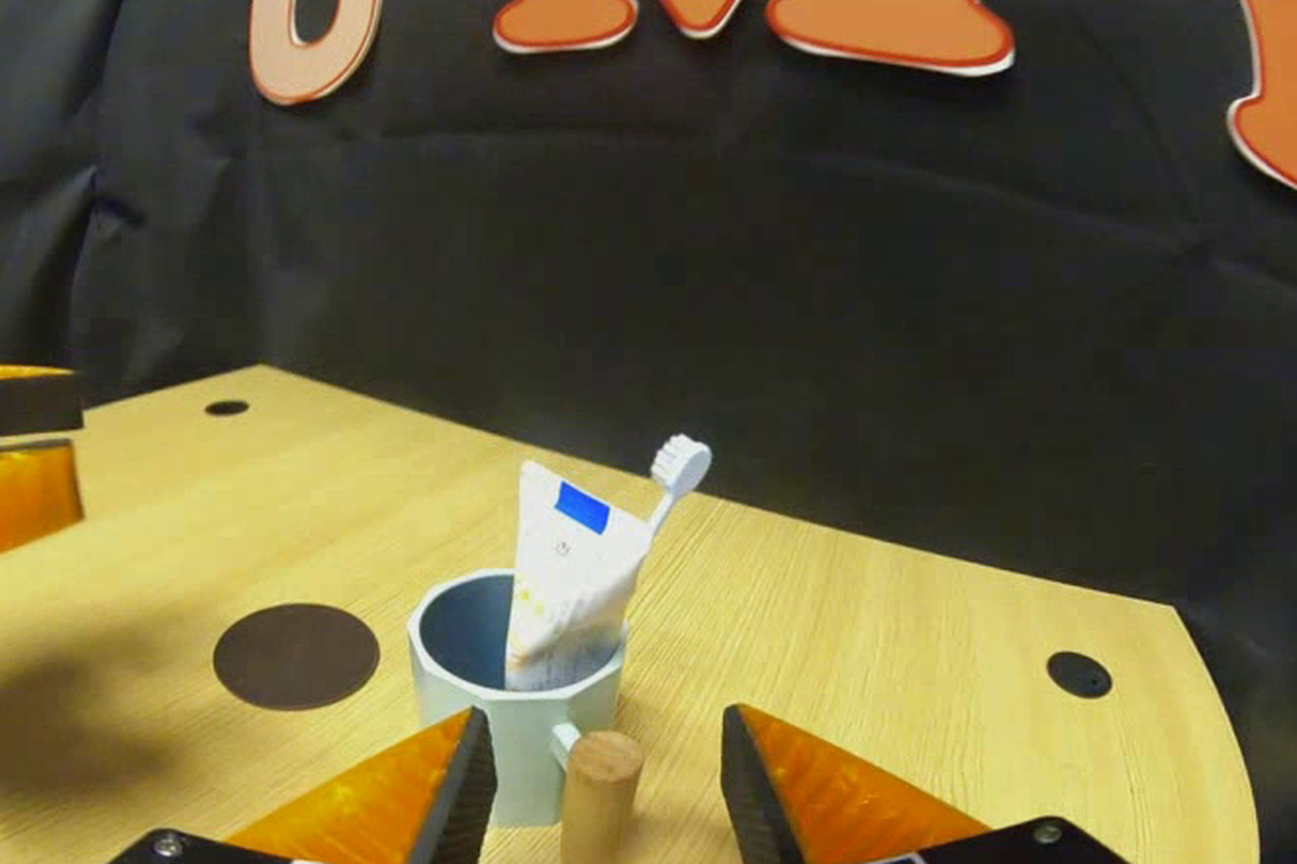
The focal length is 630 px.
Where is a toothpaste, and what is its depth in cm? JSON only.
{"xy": [578, 541], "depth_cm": 16.7}
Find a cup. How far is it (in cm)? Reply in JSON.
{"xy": [457, 625], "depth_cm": 23.6}
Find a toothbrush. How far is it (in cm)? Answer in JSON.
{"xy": [682, 459], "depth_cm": 22.2}
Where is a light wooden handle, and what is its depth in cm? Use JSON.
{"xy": [604, 763], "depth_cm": 16.1}
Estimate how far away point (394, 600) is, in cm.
37.6
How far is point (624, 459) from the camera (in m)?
0.57
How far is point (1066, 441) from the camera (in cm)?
35.2
